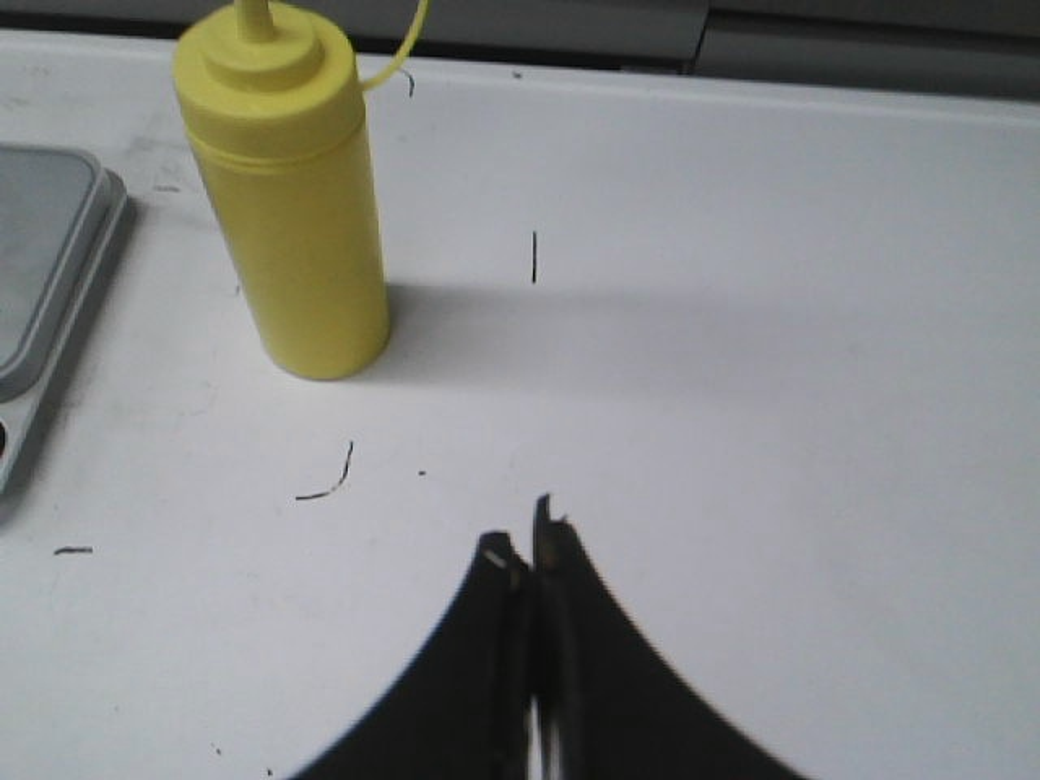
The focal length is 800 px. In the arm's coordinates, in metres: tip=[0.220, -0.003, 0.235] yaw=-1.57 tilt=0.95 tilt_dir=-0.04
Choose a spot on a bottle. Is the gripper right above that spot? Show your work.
Bottle: pixel (293, 210)
Where the gripper would land: below the picture
Offset right in the picture ≈ -0.080 m
Offset up in the picture ≈ 0.175 m
Picture right, in the arm's axes = (cos(yaw), sin(yaw)) = (cos(-1.57), sin(-1.57)) = (0.001, -1.000)
Picture up, in the arm's axes = (-sin(yaw), cos(yaw)) = (1.000, 0.001)
Move = offset right × picture right + offset up × picture up = -0.080 × (0.001, -1.000) + 0.175 × (1.000, 0.001) = (0.175, 0.080) m
New position = tip + move = (0.220, -0.003) + (0.175, 0.080) = (0.395, 0.077) m
Distance to move = √(0.175² + 0.080²) = 0.192 m
Lined up (within 0.02 m)? 0.192 ≥ 0.02, so no
